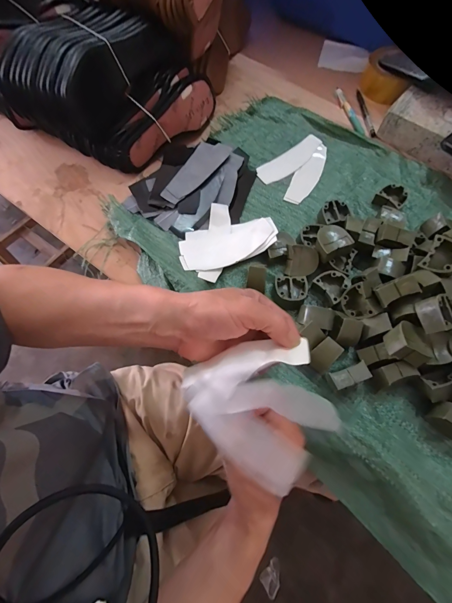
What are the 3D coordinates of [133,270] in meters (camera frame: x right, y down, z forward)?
(-0.138, -0.046, 0.437)

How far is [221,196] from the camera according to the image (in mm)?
466

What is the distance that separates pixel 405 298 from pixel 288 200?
0.237 metres

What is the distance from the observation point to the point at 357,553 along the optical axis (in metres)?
0.858

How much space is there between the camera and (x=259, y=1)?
66.2 centimetres

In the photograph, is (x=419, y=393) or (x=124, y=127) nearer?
(x=419, y=393)

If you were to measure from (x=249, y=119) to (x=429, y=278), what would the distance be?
422 mm

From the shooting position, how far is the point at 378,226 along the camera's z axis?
416 millimetres

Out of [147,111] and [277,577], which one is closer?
[147,111]

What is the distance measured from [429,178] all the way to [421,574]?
1.795 feet

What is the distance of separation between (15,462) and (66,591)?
5.96 inches

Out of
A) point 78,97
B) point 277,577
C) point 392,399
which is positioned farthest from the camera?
point 277,577

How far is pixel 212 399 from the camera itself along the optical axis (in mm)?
241

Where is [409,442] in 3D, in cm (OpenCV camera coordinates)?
(21.2, 16.3, 33.8)

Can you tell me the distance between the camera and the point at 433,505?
1.020 feet

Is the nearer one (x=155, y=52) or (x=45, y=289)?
(x=45, y=289)

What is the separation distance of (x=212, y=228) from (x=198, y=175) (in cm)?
9.0

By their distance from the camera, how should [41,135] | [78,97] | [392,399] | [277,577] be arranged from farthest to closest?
[277,577], [41,135], [78,97], [392,399]

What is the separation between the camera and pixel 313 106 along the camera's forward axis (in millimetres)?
575

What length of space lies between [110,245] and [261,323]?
310 millimetres

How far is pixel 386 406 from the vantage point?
1.173ft

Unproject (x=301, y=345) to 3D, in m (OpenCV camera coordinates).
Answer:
(0.072, 0.042, 0.279)

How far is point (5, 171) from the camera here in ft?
1.678
